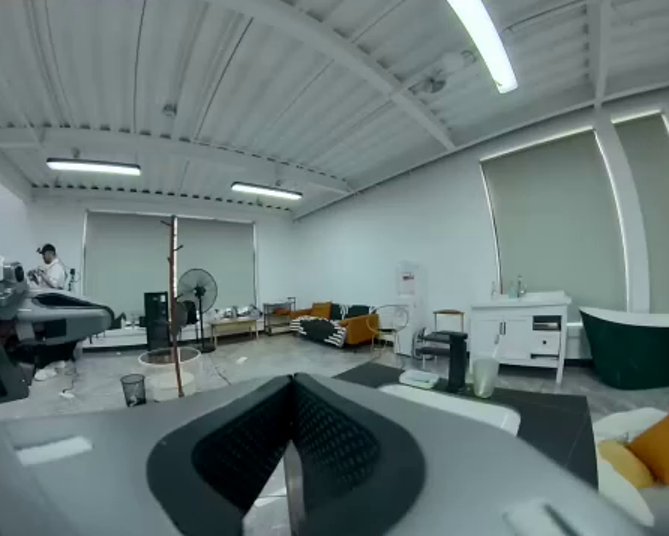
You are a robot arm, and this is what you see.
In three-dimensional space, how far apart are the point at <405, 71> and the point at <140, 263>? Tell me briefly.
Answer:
Somewhere around 464 cm.
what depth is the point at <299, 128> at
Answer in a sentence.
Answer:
Its depth is about 229 cm.
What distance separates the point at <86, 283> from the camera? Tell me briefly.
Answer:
Close to 242 cm.
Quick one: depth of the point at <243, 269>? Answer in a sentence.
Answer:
That's 446 cm.
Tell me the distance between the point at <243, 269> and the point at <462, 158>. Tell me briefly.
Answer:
Straight line: 429 cm.
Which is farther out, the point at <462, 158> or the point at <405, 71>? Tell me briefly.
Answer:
The point at <462, 158>, by depth.
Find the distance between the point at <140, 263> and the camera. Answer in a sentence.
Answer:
I'd estimate 309 cm.
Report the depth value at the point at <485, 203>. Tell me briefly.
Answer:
Roughly 263 cm from the viewpoint.
